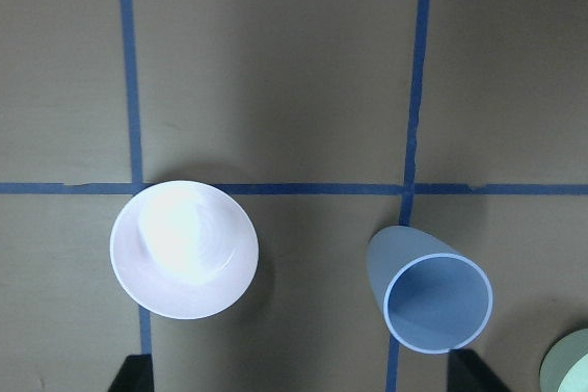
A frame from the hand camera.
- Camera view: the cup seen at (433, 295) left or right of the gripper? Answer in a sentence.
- To line up with the cup seen at (433, 295), the gripper must shift right.
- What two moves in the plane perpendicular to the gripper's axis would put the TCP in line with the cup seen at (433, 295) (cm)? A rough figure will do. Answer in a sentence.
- The in-plane displacement from the gripper axis to the cup seen at (433, 295) amounts to 14 cm right and 7 cm down.
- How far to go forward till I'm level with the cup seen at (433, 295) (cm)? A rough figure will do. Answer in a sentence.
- Along where the gripper points, the separation between its tips and the cup seen at (433, 295) is 26 cm.
